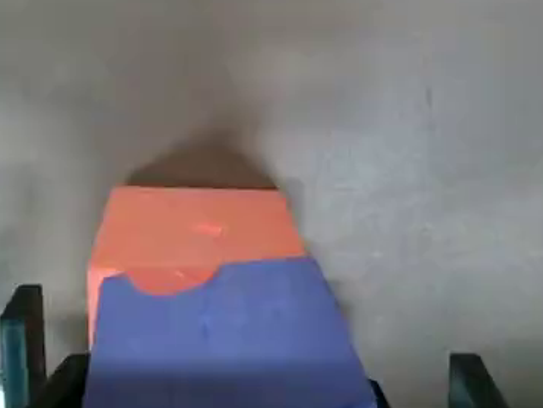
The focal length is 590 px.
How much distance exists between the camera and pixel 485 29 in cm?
20.7

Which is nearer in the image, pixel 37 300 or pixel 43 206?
pixel 37 300

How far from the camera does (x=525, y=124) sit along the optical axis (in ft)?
0.729

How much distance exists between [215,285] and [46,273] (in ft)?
0.352

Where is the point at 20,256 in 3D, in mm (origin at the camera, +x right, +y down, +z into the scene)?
(-94, 19, 230)

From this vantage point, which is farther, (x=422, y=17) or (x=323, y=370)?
(x=422, y=17)

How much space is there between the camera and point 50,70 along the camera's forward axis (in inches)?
8.03

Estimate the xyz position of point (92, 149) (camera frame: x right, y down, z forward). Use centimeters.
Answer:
(-6.4, -2.0, 21.6)

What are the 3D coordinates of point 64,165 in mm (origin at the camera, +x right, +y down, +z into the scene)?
(-74, -14, 217)

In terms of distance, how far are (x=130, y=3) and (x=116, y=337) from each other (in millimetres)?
115

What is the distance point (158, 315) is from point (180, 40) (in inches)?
4.04

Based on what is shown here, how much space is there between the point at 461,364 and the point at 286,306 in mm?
43

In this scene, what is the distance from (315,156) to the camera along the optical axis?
8.73 inches

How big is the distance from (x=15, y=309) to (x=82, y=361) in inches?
2.05

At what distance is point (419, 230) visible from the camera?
23.7 cm

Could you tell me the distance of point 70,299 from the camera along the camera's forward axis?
0.783 feet

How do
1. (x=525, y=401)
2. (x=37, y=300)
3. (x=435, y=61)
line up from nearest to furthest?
(x=37, y=300)
(x=435, y=61)
(x=525, y=401)

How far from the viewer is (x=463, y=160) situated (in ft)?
0.742

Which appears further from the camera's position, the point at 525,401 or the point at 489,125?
the point at 525,401

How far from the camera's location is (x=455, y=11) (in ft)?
0.668

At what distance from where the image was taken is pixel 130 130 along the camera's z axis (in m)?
0.214

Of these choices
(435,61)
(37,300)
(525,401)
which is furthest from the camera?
(525,401)

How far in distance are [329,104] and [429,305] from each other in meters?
0.099
